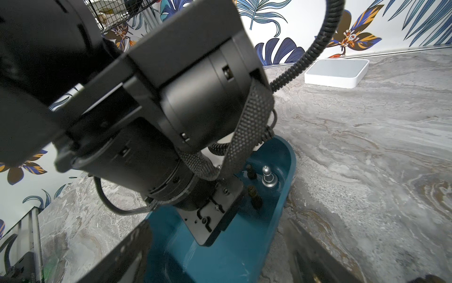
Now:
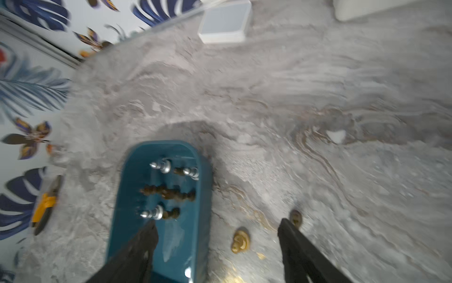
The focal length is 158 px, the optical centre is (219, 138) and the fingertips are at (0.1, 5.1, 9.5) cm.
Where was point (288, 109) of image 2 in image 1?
[410, 156]
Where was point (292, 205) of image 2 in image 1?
[412, 272]
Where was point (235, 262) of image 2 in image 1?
out of view
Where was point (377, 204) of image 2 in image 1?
out of view
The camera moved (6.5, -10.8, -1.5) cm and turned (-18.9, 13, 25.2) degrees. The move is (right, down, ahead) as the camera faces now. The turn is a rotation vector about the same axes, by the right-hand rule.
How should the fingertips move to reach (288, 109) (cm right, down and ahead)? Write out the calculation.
In image 1: (410, 156)
Lens distortion: small
Corrected for the turn = (410, 156) rotated by (18.9, -13, -25.2) degrees = (334, 39)
Parallax in y = 39 − 109 = -70 px
Pixels from centre = 39 − 138 = -99 px
Depth = (focal length × move down − pixels from centre × move ahead) ÷ parallax = (158 × (-10.8) − (-99) × (-1.5)) ÷ (-70) = (-1706.4 − 148.5) ÷ (-70) = -1854.9 ÷ (-70) = 26.5 cm
Right of the camera ≈ 11.7 cm
Down from the camera ≈ -4.5 cm
From the fingertips = (right, down, depth) − fingertips = (11.7, -4.5, 26.5) − (0.1, 5.1, 9.5) = (11.6, -9.6, 17.0) cm
Is that point where the fingertips would close? no
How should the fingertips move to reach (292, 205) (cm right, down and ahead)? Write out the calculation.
In image 1: (412, 272)
Lens distortion: small
Corrected for the turn = (412, 272) rotated by (18.9, -13, -25.2) degrees = (344, 128)
Parallax in y = 128 − 205 = -77 px
Pixels from centre = 128 − 138 = -10 px
Depth = (focal length × move down − pixels from centre × move ahead) ÷ parallax = (158 × (-10.8) − (-10) × (-1.5)) ÷ (-77) = (-1706.4 − 15) ÷ (-77) = -1721.4 ÷ (-77) = 22.4 cm
Right of the camera ≈ 10.4 cm
Down from the camera ≈ 8.8 cm
From the fingertips = (right, down, depth) − fingertips = (10.4, 8.8, 22.4) − (0.1, 5.1, 9.5) = (10.3, 3.7, 12.9) cm
Is that point where the fingertips would close? no
